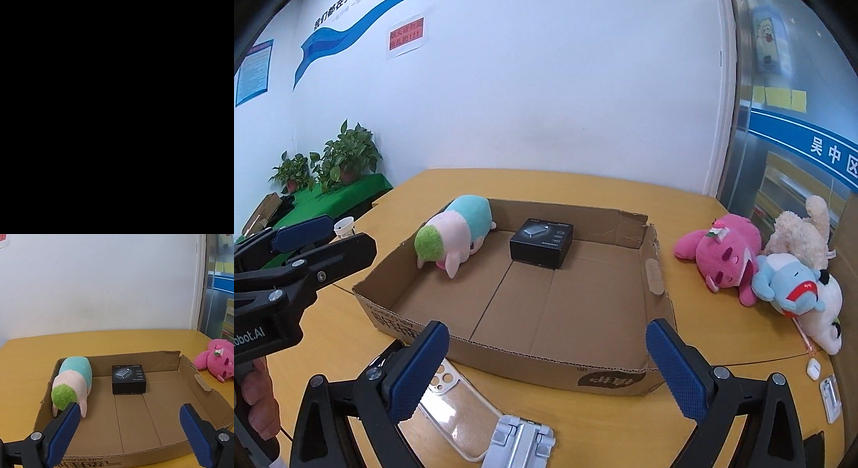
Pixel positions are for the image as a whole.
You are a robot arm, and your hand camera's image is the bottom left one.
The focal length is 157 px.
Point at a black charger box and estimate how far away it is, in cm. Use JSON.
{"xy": [128, 379], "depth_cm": 46.4}
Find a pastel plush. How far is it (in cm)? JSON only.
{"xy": [72, 385], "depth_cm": 34.9}
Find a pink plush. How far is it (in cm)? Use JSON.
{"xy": [221, 360], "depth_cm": 52.2}
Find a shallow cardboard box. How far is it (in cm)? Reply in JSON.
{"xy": [151, 452], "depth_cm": 23.9}
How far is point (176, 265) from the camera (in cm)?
86.3
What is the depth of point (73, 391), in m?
0.338
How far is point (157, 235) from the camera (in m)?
0.739
